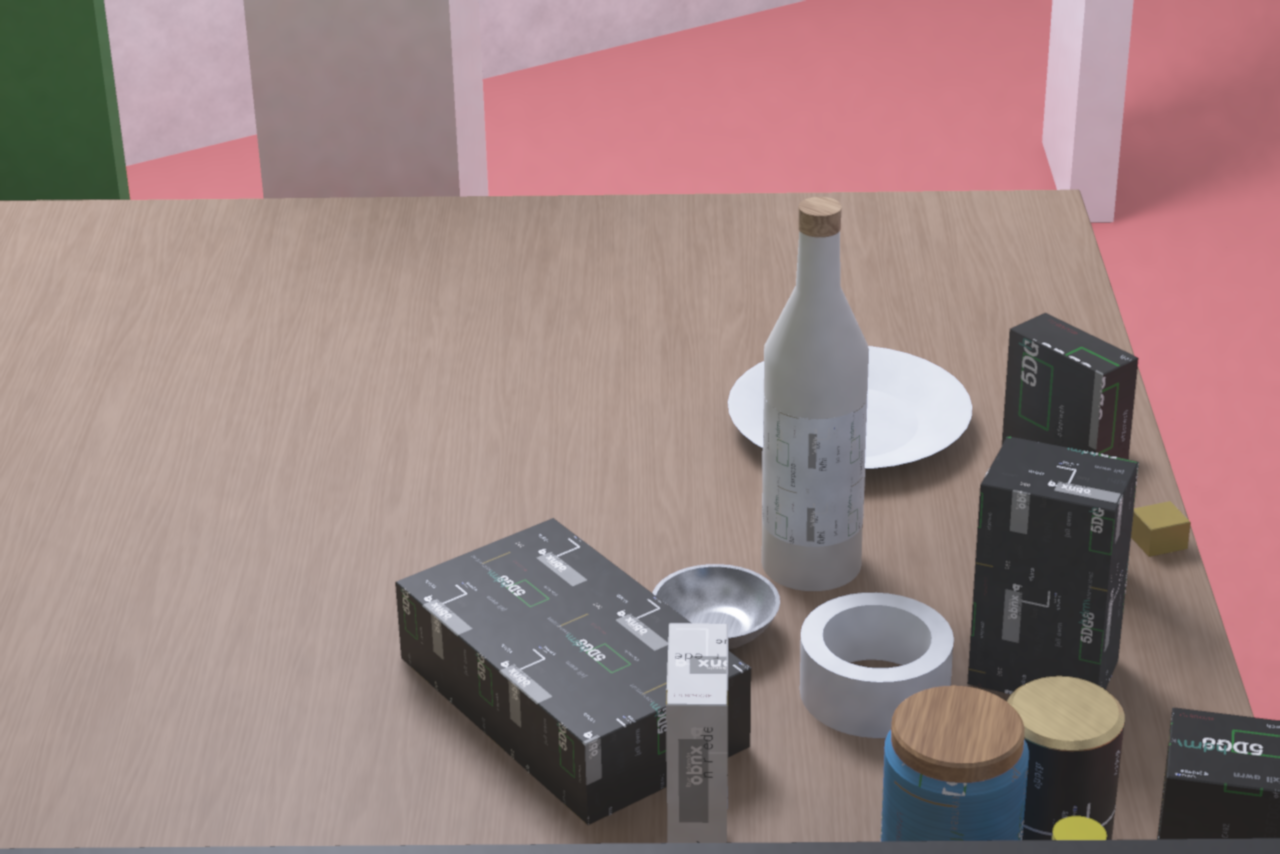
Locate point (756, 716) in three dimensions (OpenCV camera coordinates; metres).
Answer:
(0.081, 0.202, 1.756)

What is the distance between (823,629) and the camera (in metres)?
1.763

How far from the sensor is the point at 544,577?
1.786 metres

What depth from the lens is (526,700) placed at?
1672 millimetres

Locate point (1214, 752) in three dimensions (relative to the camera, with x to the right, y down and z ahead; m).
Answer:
(0.317, 0.180, 1.389)

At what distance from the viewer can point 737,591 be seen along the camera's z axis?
1.863m

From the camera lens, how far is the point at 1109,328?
7.308 feet

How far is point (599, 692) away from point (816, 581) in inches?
10.70

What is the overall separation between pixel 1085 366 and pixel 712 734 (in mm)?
470

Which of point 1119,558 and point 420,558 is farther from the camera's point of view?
point 420,558

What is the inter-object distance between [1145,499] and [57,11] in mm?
1659

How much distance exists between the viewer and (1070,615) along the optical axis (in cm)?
172.0

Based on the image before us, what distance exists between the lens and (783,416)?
71.58 inches

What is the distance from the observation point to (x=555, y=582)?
1.780 meters

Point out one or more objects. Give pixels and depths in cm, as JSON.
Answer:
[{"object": "can", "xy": [1069, 753], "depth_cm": 155.1}]

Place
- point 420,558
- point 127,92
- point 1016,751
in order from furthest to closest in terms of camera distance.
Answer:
point 127,92, point 420,558, point 1016,751

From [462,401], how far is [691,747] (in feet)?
2.250
